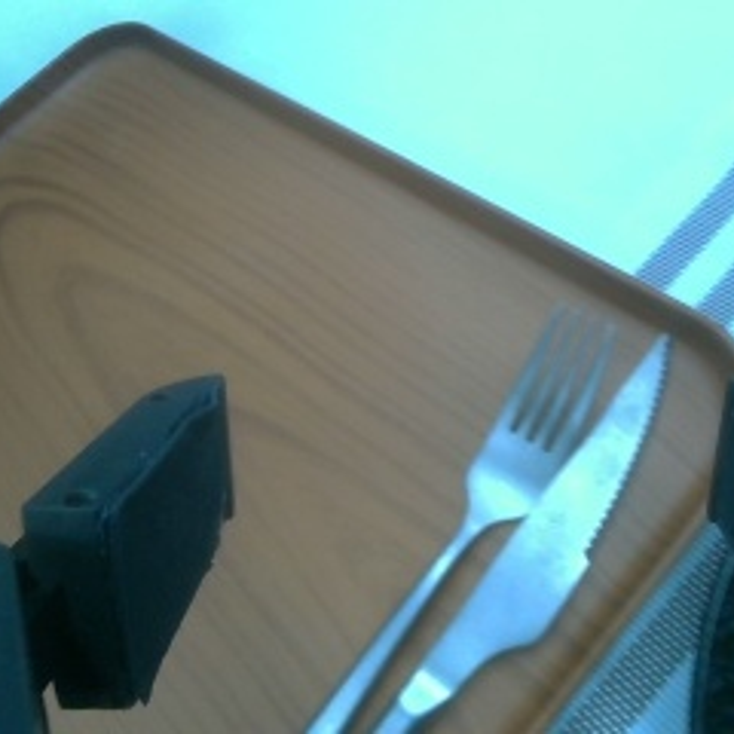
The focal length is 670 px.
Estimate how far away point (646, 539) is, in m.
0.174
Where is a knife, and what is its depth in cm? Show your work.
Location: (530, 582)
Endpoints: (518, 531), (583, 577)
Apparent span = √((583 − 518)² + (577 − 531)²) = 80 px
Real span ≈ 2.0 cm
Depth = focal length × real span ÷ apparent span = 670 × 2.0 ÷ 80 = 16.8 cm
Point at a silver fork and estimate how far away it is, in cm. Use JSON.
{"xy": [536, 429], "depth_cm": 19.6}
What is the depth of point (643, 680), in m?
0.161
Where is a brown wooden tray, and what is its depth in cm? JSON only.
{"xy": [154, 237], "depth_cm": 27.8}
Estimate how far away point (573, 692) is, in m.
0.161
